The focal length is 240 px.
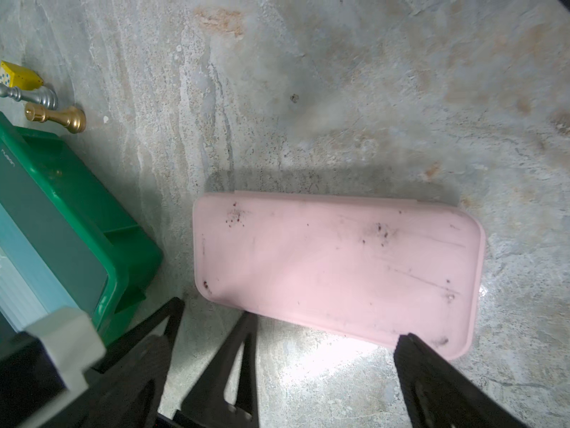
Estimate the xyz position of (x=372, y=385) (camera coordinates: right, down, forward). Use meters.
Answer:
(0.070, 0.129, 0.198)

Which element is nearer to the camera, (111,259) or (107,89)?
(111,259)

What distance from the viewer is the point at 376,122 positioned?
6.55 inches

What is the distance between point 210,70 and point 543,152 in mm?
231

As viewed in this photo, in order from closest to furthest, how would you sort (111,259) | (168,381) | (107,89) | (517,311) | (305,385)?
(517,311), (111,259), (305,385), (107,89), (168,381)

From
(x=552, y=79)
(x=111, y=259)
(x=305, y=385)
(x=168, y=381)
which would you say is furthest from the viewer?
(x=168, y=381)

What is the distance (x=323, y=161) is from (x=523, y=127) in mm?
114

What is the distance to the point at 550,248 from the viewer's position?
0.15 m

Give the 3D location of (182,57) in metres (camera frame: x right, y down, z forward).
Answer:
(-0.091, -0.129, 0.207)

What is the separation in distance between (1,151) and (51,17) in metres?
0.15

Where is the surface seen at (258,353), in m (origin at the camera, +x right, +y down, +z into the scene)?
(-0.025, 0.124, 0.229)

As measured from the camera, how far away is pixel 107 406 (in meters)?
0.06

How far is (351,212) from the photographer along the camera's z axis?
150 mm

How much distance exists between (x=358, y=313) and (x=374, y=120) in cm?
12.0

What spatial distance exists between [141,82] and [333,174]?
0.668ft

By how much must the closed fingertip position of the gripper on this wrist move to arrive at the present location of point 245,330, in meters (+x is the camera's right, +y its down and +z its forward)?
(-0.029, 0.039, 0.101)

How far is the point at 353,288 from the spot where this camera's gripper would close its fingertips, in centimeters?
7.7

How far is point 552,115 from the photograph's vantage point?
13.8 centimetres

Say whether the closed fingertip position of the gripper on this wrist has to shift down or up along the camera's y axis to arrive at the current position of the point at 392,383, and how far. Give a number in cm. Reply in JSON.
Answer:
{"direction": "down", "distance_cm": 7.3}

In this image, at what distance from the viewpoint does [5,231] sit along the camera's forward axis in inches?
11.38

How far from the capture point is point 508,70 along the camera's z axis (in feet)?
0.46

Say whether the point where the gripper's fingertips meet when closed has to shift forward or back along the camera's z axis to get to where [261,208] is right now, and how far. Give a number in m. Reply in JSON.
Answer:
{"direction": "forward", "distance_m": 0.076}

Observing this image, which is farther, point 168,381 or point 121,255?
point 168,381

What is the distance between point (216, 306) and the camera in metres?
0.24

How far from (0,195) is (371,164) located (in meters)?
0.41

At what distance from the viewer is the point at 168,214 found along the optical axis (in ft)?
0.78

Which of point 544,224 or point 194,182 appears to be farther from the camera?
point 194,182
